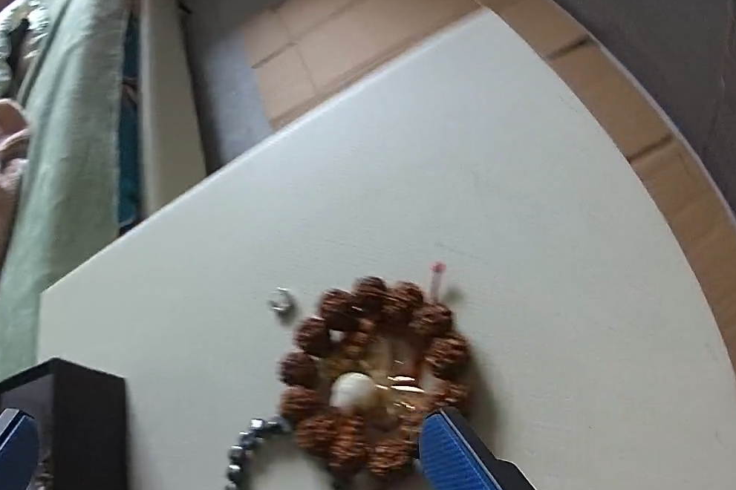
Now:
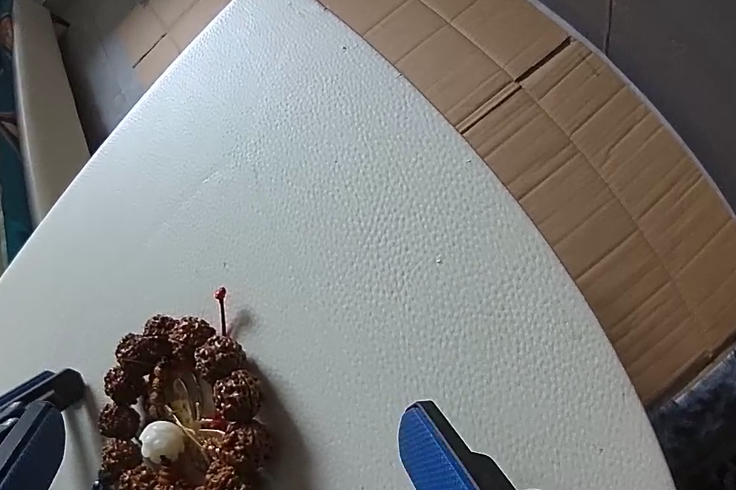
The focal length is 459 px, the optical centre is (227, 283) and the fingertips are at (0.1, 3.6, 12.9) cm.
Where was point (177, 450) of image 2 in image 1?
[370, 402]
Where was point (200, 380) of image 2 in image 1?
[404, 340]
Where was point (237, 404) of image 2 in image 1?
[451, 365]
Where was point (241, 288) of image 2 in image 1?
[454, 267]
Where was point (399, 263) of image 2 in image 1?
[596, 274]
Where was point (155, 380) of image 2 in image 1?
[360, 334]
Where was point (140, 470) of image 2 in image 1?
[326, 418]
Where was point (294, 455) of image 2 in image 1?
[484, 423]
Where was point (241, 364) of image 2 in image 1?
[452, 331]
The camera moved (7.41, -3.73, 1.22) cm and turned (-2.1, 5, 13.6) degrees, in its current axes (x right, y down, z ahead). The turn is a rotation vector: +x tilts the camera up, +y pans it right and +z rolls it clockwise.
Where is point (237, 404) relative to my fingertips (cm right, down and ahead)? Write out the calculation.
Same point in image 1: (451, 365)
Lens distortion: too large to triangulate
Depth ≈ 15.5 cm
Right of the camera = (x - centre x) * depth / focal length = (237 - 227) * 15.5 / 459 = 0.3 cm
Down from the camera = (y - centre y) * depth / focal length = (404 - 283) * 15.5 / 459 = 4.1 cm
Offset = (right, down, depth) - fingertips = (0.3, 4.1, 15.5) - (0.1, 3.6, 12.9) = (0.2, 0.5, 2.6) cm
Is that point where the fingertips would close? no
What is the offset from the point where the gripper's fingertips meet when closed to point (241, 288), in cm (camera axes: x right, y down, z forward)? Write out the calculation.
Same point in image 1: (454, 267)
Lens distortion: too large to triangulate
Depth ≈ 18.3 cm
Right of the camera = (x - centre x) * depth / focal length = (241 - 227) * 18.3 / 459 = 0.6 cm
Down from the camera = (y - centre y) * depth / focal length = (288 - 283) * 18.3 / 459 = 0.2 cm
Offset = (right, down, depth) - fingertips = (0.6, 0.2, 18.3) - (0.1, 3.6, 12.9) = (0.5, -3.4, 5.4) cm
Is that point where the fingertips would close? no
